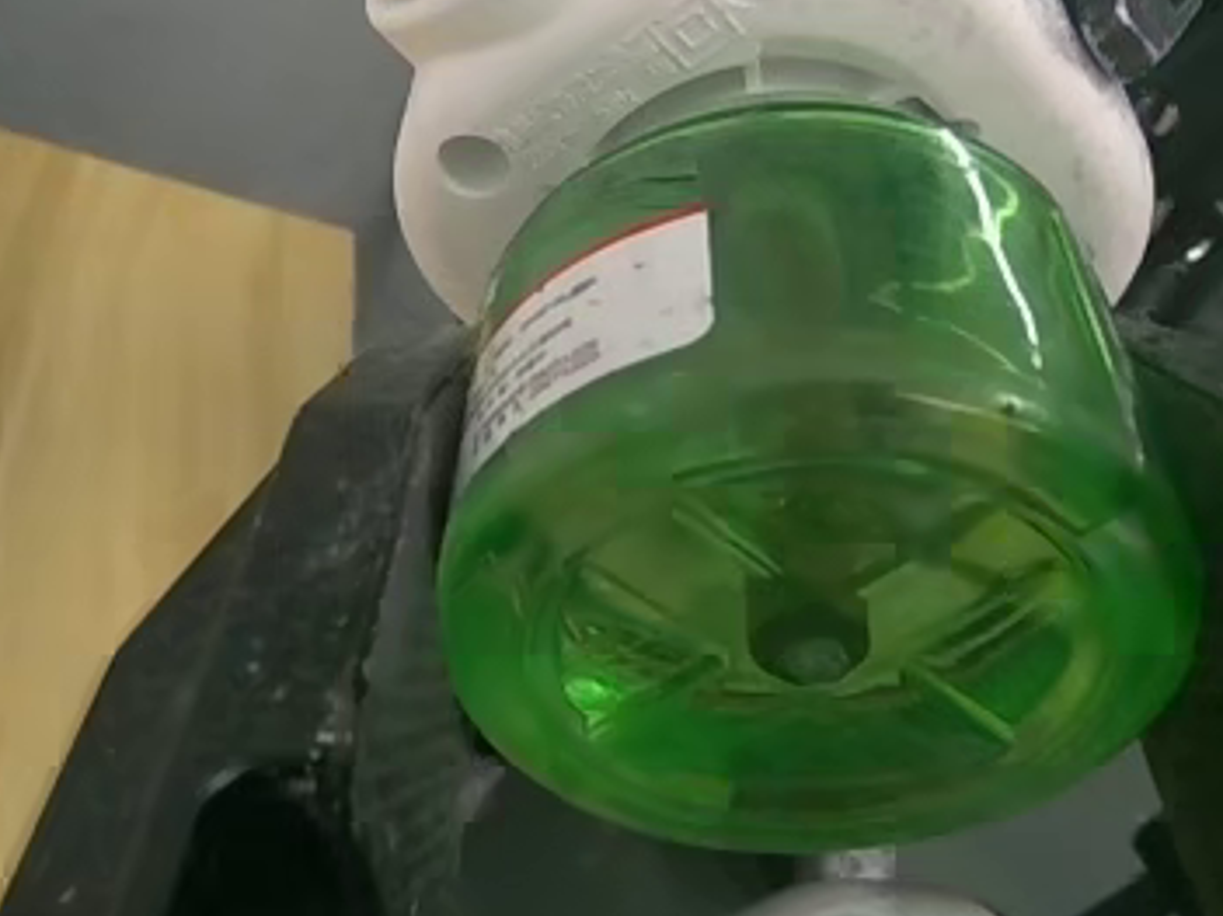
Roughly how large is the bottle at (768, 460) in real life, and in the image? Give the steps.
Actual size ≈ 4.6 cm
Edges: (653, 135), (902, 837)
Size in the image = sqrt((902 - 653)^2 + (837 - 135)^2) = 745 px
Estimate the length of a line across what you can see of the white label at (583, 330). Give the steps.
Actual size ≈ 1.6 cm
Edges: (472, 399), (707, 256)
Size in the image = sqrt((707 - 472)^2 + (399 - 256)^2) = 275 px
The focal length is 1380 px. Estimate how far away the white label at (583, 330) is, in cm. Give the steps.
Depth = focal length * actual size / size in the image = 1380 * 1.6 / 275 = 8.0 cm
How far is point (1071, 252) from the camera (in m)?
0.082
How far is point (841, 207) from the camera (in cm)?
7.7
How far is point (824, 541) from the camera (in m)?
0.070
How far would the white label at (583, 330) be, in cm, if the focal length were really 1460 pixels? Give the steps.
Depth = focal length * actual size / size in the image = 1460 * 1.6 / 275 = 8.5 cm
